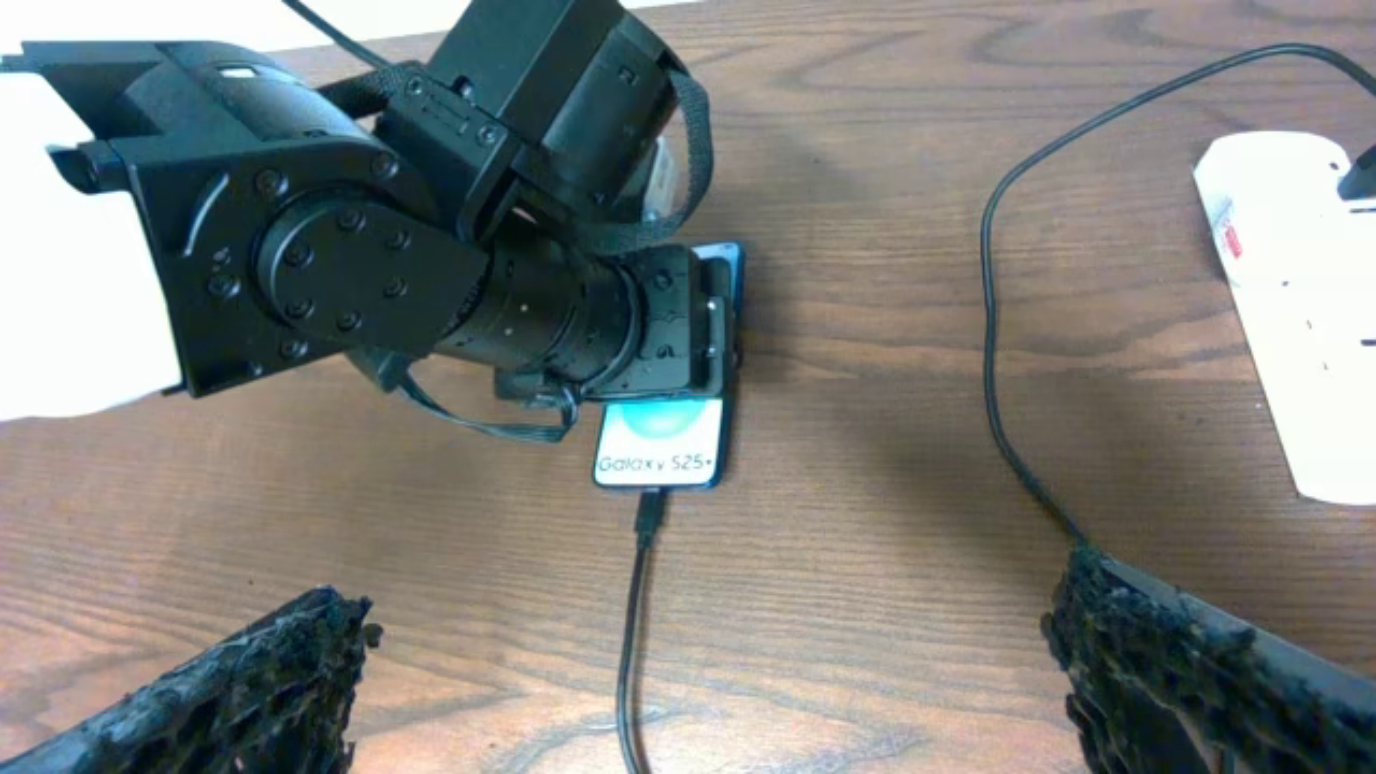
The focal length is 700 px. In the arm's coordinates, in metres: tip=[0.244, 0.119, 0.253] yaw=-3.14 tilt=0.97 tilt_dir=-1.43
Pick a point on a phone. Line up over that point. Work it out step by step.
Phone: at (661, 441)
Spot straight below the gripper: (792, 746)
Error right in the image ≈ -0.061 m
Error up in the image ≈ 0.149 m
Image right, in the arm's axes = (cos(yaw), sin(yaw)) = (cos(-3.14), sin(-3.14)) = (-1.000, -0.002)
Image up, in the arm's axes = (-sin(yaw), cos(yaw)) = (0.002, -1.000)
Move = error right × image right + error up × image up = -0.061 × (-1.000, -0.002) + 0.149 × (0.002, -1.000) = (0.061, -0.149) m
Target = tip + move = (0.244, 0.119) + (0.061, -0.149) = (0.305, -0.030) m
Distance to move = √(0.061² + (-0.149)²) = 0.161 m
Lined up to begin with (within 0.02 m)? 0.161 ≥ 0.02, so no
